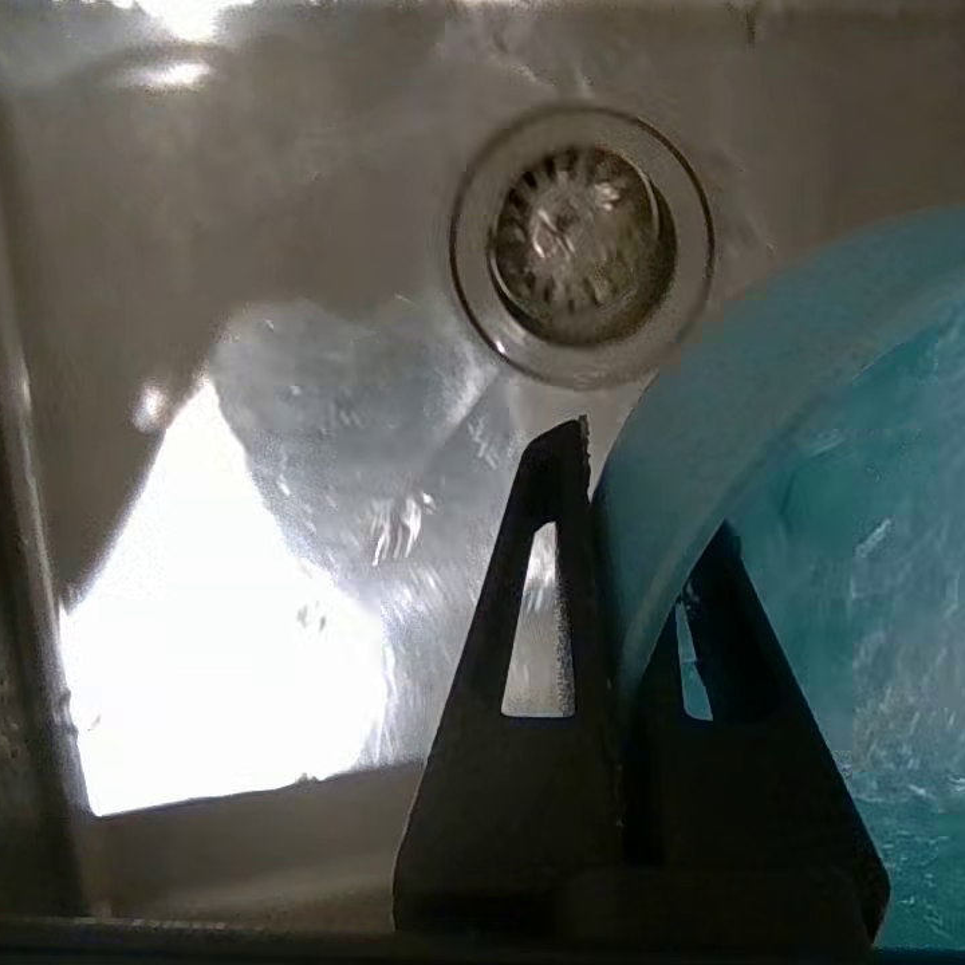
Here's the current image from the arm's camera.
[request] How much jaw opening does the drain at <583, 229> require? Roughly is fine.
[reply] Roughly 11 cm.
[request] what is distance of the drain at <583, 229> to the camera
Roughly is fine.
[reply] Maybe 36 cm.
